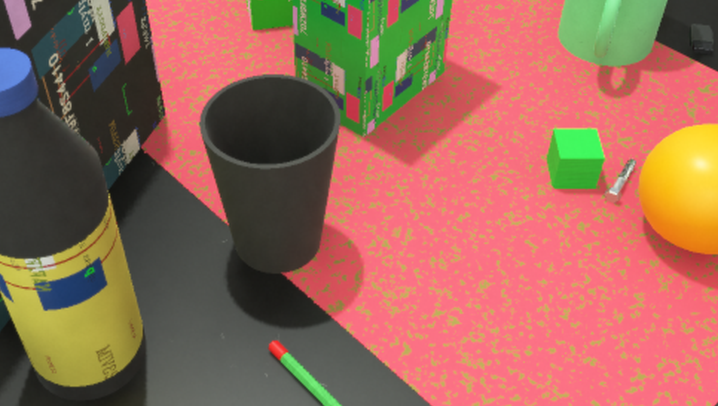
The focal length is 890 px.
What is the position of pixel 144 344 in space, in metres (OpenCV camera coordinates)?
(-0.124, 0.082, 0.513)

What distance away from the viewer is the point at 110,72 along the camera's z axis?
1.845ft

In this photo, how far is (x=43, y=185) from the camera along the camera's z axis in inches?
15.08

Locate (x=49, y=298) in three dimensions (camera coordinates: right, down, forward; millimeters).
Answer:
(-149, 46, 423)

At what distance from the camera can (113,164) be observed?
599mm

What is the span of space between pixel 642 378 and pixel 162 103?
1.216 feet

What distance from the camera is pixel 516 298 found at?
21.64 inches

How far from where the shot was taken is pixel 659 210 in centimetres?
54.9

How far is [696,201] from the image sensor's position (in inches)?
20.89

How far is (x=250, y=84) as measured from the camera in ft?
1.719

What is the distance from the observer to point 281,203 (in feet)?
1.636

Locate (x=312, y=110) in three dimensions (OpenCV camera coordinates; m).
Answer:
(-0.028, -0.055, 0.530)

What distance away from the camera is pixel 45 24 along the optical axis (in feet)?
1.580
